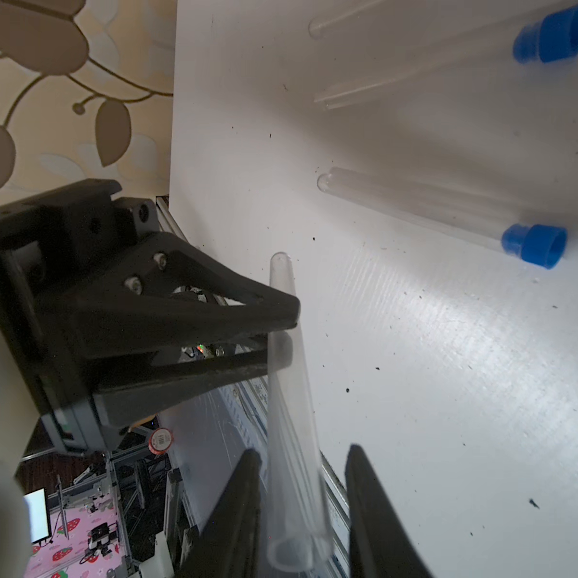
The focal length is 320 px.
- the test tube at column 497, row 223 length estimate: 5.7 in
